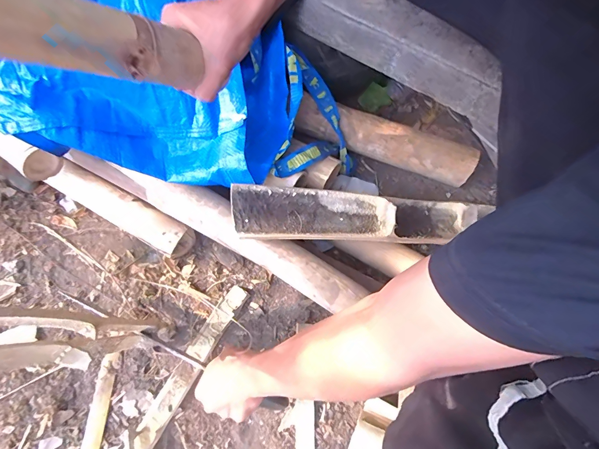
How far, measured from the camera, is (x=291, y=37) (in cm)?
59.8

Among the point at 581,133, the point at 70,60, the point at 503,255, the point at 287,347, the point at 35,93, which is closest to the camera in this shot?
the point at 503,255

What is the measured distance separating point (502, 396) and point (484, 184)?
0.55 metres

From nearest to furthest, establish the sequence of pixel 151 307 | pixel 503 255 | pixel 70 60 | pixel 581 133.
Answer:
pixel 503 255, pixel 581 133, pixel 70 60, pixel 151 307

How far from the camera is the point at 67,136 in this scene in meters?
0.45

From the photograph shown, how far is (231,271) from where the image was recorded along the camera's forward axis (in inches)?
25.05

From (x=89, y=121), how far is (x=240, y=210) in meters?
0.24

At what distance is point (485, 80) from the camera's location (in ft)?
1.49

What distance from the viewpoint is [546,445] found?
17.8cm

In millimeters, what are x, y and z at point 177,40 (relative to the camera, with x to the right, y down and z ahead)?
(-121, -182, 323)

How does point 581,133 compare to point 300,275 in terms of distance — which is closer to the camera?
point 581,133

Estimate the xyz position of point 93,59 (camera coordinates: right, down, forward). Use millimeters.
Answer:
(-171, -137, 272)

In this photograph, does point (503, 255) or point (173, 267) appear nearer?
point (503, 255)

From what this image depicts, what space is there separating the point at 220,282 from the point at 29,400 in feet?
1.23

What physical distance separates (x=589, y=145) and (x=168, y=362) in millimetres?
637

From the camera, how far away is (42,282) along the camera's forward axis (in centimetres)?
65.1

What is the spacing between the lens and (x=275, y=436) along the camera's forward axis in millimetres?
538

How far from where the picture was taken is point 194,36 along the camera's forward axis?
0.34 meters

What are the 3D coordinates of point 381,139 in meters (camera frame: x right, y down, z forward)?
(0.155, -0.161, 0.623)

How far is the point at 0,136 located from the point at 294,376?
0.59 meters

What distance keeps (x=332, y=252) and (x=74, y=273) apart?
20.48 inches

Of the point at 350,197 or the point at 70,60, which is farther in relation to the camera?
the point at 350,197

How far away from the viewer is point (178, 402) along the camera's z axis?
0.55m
